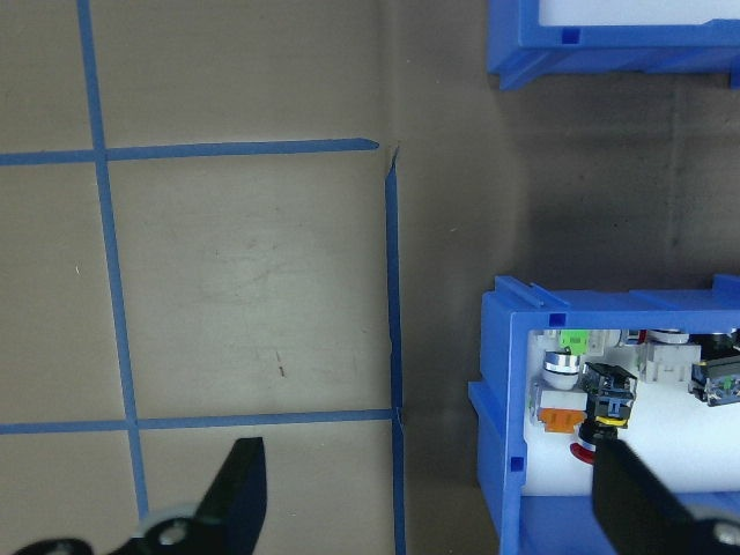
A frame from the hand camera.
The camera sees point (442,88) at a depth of 17.1 in.
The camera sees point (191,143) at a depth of 17.4 in.
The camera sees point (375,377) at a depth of 18.8 in.
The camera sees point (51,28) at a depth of 16.8 in.
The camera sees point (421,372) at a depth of 18.8 in.
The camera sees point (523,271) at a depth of 18.2 in.
